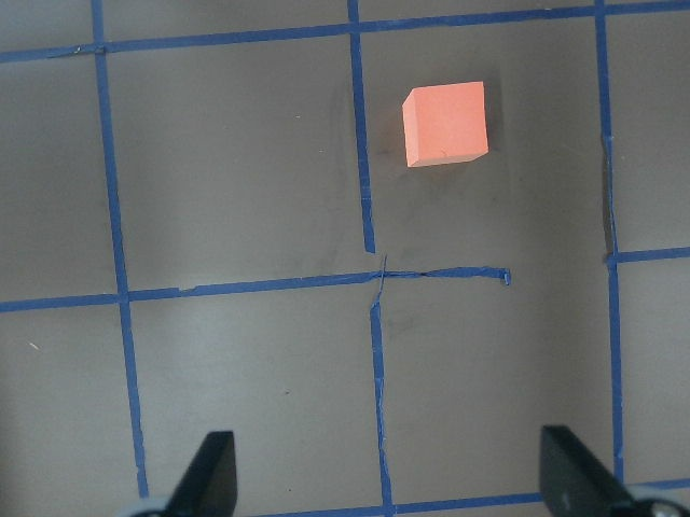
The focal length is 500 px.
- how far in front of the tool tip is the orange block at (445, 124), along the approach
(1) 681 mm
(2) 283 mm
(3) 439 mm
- (2)
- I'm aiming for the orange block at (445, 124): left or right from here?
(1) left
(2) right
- (2)
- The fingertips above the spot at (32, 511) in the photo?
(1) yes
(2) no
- (1)
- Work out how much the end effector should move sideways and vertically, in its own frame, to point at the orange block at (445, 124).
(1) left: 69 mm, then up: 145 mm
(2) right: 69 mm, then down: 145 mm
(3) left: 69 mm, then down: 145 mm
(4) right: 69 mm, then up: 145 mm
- (4)
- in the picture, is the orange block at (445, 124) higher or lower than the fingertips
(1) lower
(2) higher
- (2)
